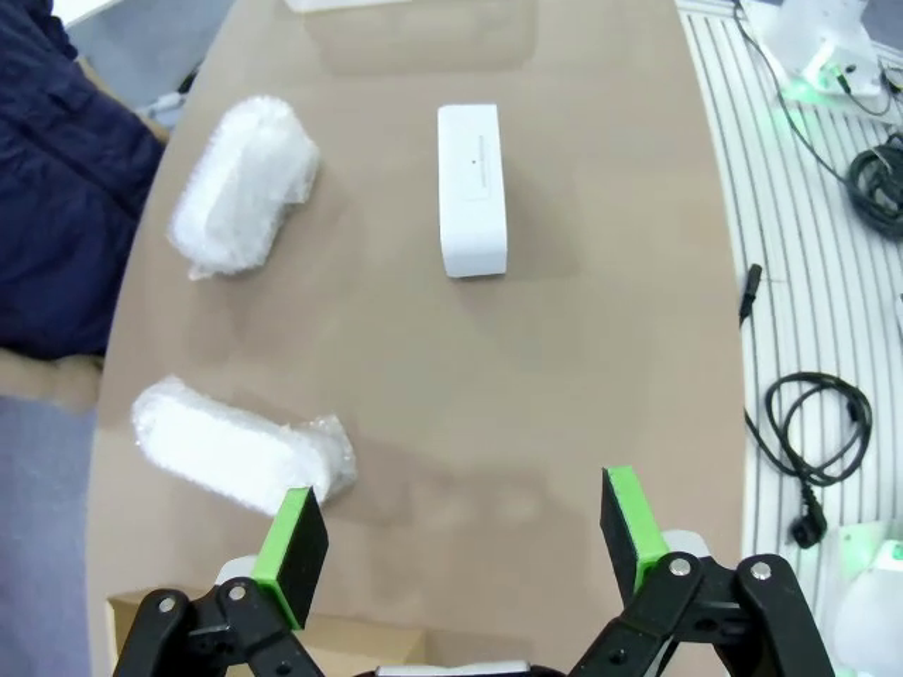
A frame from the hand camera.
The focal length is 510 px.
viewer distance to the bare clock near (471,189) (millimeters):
360
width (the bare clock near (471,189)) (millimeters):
47
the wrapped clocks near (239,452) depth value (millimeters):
321
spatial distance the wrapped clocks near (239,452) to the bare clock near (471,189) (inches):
10
